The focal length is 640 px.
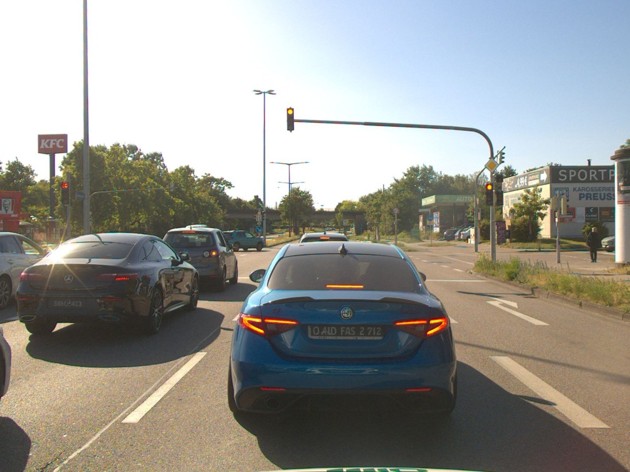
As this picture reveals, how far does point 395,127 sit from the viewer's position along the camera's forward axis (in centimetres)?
2471

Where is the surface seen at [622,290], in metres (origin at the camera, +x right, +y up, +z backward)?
(6.31, -1.07, -12.79)

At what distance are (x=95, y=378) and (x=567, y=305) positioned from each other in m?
10.8

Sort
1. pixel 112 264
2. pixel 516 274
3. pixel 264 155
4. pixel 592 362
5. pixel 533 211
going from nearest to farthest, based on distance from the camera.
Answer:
pixel 592 362 → pixel 112 264 → pixel 516 274 → pixel 533 211 → pixel 264 155

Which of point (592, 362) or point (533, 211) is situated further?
point (533, 211)

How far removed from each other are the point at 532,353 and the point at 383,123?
17368 mm

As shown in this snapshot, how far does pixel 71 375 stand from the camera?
22.8 ft

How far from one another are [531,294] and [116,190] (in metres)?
63.3

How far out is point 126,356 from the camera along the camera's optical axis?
785 centimetres

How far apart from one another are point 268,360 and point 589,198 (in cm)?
5579

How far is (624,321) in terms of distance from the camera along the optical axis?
11.3 metres

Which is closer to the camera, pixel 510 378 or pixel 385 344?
pixel 385 344

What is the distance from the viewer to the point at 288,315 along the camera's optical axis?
4598mm

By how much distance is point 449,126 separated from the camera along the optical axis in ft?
80.7

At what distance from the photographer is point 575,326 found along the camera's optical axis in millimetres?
10709

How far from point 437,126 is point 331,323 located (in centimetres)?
2123

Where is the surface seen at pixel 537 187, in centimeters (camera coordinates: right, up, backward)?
(1865, 384, -5250)

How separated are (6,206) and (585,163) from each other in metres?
63.6

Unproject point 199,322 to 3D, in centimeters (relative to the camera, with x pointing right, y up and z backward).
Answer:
(-192, -137, -1071)

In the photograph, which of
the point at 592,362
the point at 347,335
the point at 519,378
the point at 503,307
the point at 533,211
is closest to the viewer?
the point at 347,335

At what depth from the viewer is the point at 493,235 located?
204 ft

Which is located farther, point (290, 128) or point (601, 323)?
point (290, 128)

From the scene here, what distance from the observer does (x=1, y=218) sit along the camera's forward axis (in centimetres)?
7612
